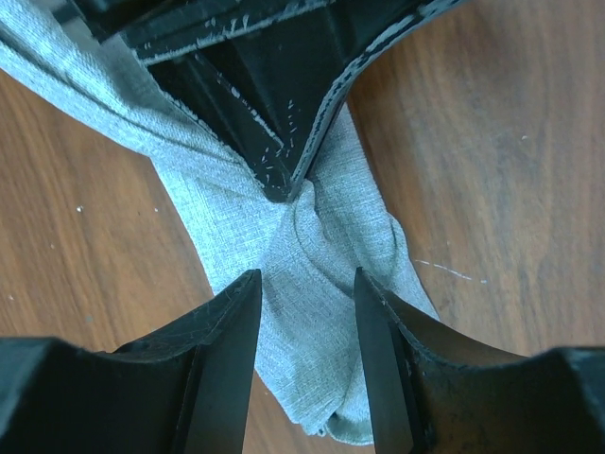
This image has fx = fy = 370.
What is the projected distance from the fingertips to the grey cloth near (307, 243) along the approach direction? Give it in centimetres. 1.3
